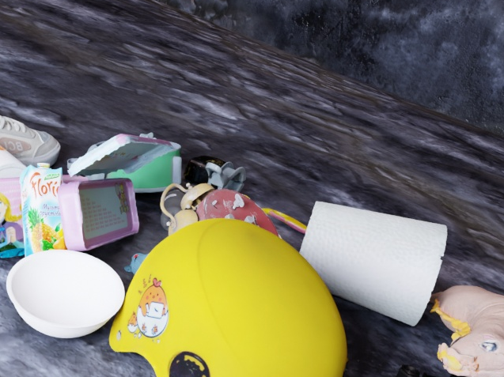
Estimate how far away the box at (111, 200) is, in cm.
82.1
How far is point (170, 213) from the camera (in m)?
0.99
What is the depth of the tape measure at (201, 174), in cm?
118.4
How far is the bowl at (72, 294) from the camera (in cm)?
69.5
